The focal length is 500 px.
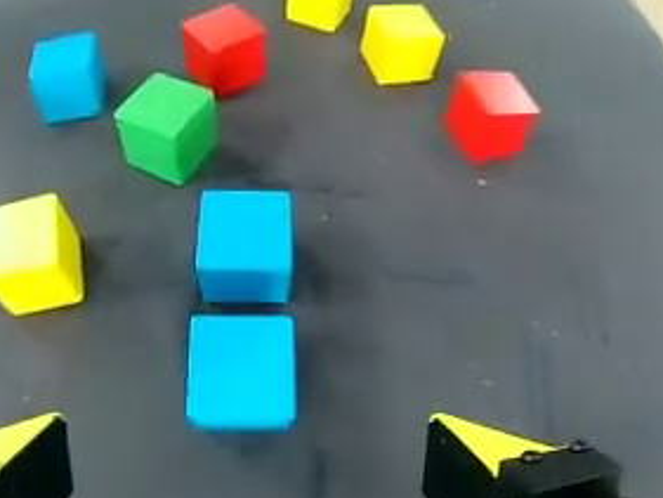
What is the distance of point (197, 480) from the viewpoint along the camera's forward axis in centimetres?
14.4

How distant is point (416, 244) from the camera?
202 mm

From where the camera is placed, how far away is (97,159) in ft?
0.667

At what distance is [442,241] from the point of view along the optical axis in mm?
204

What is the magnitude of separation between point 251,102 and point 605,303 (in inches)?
7.48

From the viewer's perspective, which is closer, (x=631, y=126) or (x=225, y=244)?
(x=225, y=244)

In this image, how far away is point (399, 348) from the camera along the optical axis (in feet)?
0.584

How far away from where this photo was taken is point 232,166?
210 mm

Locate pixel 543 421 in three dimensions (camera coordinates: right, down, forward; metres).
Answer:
(0.082, 0.064, 0.170)

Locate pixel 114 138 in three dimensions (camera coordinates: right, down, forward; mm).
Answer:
(-99, -52, 210)

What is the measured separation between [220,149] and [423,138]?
9.6 centimetres

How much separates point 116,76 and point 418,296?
0.185 meters

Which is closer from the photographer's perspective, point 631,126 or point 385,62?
point 385,62

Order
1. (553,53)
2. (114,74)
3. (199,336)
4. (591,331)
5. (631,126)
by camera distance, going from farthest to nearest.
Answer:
(553,53), (631,126), (114,74), (591,331), (199,336)

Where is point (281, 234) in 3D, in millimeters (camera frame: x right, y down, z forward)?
(-16, -5, 161)

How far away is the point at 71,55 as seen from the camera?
0.195 meters

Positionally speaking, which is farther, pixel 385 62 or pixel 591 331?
pixel 385 62

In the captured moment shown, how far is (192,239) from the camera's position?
0.189m

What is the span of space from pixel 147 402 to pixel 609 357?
0.184m

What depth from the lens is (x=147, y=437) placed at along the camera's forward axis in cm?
14.8

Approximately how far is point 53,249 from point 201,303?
57 millimetres

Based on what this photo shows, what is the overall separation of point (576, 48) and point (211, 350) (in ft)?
1.050

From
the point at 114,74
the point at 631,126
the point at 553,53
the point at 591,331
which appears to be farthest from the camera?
the point at 553,53
